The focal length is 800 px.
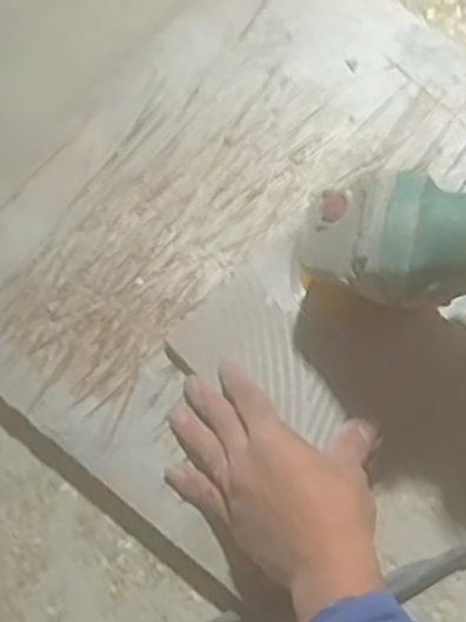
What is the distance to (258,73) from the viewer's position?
61.8 centimetres

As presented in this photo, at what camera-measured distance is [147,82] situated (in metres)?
0.616

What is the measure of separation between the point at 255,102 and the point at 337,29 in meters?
0.091

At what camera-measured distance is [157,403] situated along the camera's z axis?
1.779ft

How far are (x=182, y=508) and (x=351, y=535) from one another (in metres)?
0.138

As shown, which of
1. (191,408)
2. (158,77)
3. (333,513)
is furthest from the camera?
(158,77)

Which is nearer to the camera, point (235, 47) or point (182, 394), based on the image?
point (182, 394)

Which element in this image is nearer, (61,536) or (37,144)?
(61,536)

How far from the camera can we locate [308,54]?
2.042 feet

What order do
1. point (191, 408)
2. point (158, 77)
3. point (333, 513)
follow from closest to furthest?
point (333, 513)
point (191, 408)
point (158, 77)

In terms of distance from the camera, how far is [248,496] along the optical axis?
0.456 meters

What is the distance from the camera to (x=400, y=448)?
0.646m

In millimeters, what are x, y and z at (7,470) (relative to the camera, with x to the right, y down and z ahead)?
(-153, 109, 558)

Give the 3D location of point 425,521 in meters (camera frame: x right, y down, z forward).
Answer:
(0.129, 0.141, 0.534)

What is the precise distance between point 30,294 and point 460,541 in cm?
33.9

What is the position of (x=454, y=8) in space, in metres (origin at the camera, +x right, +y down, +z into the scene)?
(0.183, -0.250, 0.655)

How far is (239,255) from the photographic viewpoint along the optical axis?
1.887 ft

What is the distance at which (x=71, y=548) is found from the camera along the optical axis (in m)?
0.541

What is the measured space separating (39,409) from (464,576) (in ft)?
0.990

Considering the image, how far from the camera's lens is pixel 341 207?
475 mm

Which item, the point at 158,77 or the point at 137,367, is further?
the point at 158,77

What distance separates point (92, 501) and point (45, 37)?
371mm

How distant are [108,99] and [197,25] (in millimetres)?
93
